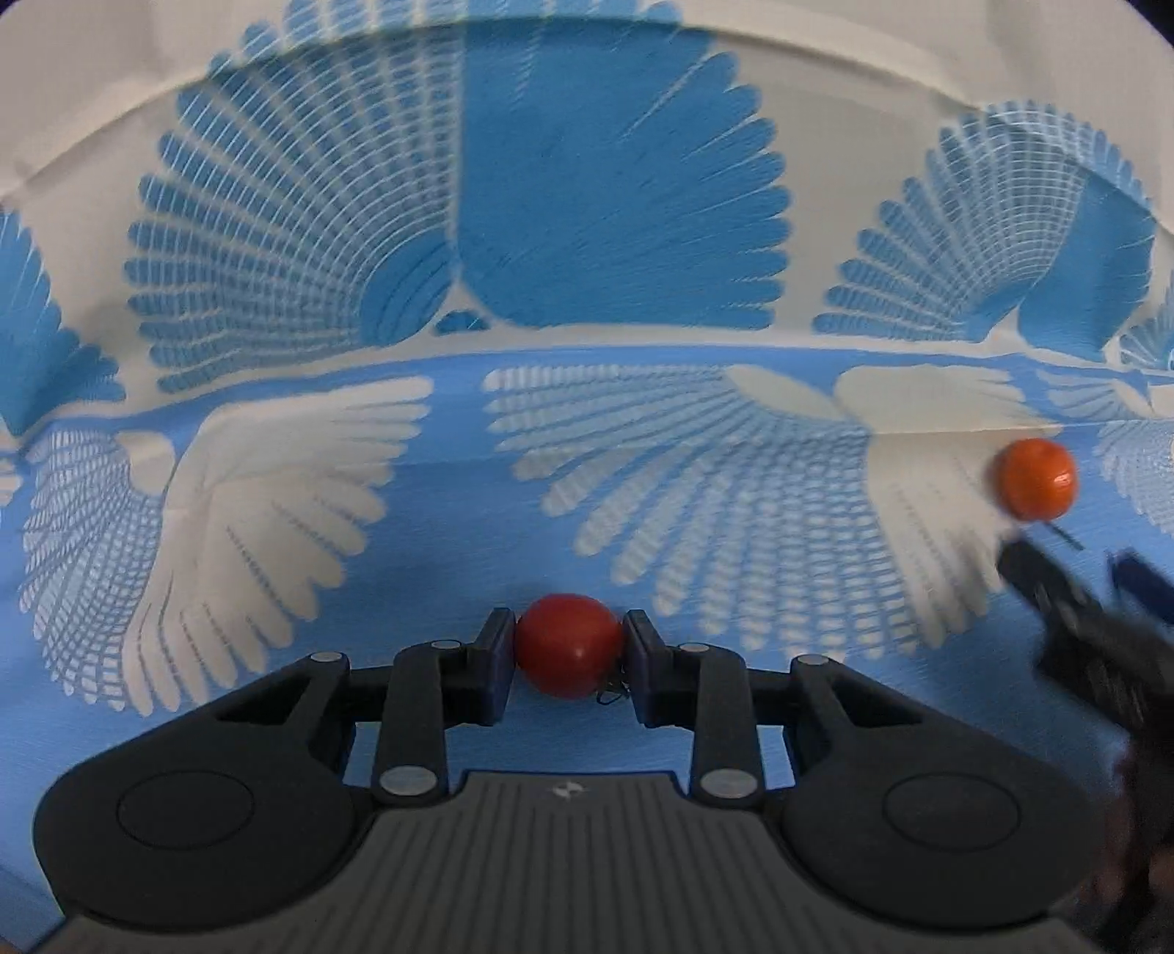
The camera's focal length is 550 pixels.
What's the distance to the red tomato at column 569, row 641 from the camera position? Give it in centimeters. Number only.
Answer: 13.2
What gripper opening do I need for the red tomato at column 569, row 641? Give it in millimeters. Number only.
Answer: 27
